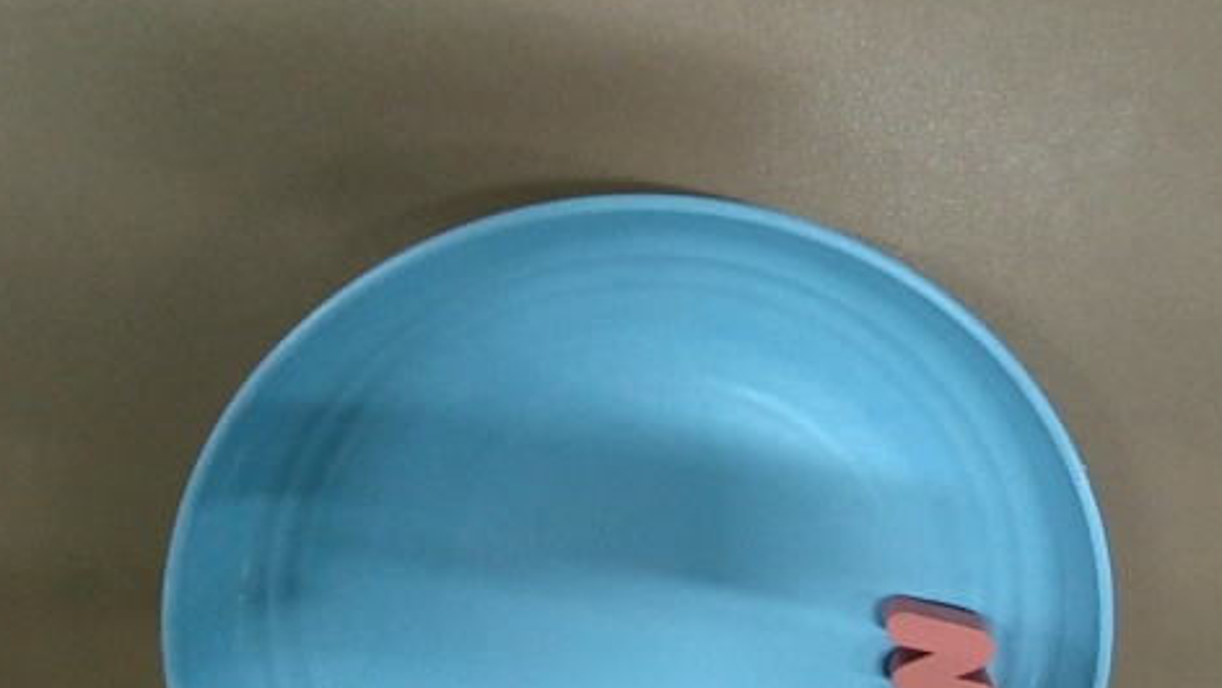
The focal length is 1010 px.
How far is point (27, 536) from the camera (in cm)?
22.0
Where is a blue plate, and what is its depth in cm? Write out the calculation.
Pixel: (450, 541)
Opposite edges: (162, 599), (1111, 599)
Apparent size = 1111 - 162 = 949 px
True size ~ 19.4 cm
Distance from the camera = focal length * true size / apparent size = 1010 * 19.4 / 949 = 20.6 cm
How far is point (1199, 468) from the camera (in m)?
0.24
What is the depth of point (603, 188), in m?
0.21
